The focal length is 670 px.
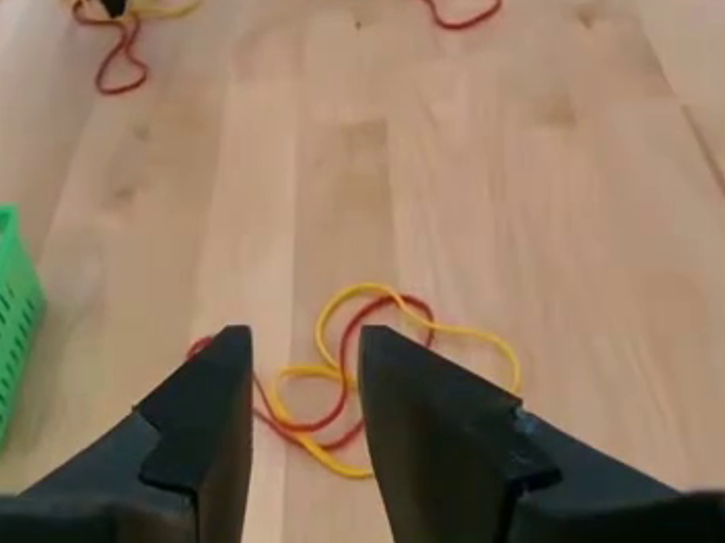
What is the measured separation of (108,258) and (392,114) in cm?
17.2

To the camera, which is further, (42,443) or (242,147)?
(242,147)

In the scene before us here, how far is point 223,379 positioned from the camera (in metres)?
0.082

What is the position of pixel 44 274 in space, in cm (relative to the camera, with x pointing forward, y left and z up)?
(33.4, 16.9, -0.2)

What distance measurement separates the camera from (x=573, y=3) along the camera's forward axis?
1.331 ft

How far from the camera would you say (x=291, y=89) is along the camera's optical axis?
39.5cm

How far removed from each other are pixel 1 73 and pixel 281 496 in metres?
0.387

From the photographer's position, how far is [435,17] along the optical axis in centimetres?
41.7

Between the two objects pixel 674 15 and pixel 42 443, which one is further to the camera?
pixel 674 15

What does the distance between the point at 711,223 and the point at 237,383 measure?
277 mm

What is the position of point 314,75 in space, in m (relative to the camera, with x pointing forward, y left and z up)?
(0.400, 0.030, 0.119)

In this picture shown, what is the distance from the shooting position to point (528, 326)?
11.24 inches

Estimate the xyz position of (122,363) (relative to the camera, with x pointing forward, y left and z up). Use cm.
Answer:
(29.6, 11.1, -4.2)

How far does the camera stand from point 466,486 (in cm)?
7.3

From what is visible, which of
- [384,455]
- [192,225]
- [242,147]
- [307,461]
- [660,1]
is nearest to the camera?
[384,455]

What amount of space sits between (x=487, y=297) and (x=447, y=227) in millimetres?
42

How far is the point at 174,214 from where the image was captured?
347 mm

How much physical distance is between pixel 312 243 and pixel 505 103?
0.130m

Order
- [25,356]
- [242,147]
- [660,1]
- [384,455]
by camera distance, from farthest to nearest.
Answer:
[660,1] > [242,147] > [25,356] > [384,455]

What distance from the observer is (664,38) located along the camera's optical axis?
0.378 metres

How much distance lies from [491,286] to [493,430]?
23.0 centimetres

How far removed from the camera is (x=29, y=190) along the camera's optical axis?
1.228 feet

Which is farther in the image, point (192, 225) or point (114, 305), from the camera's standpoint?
point (192, 225)
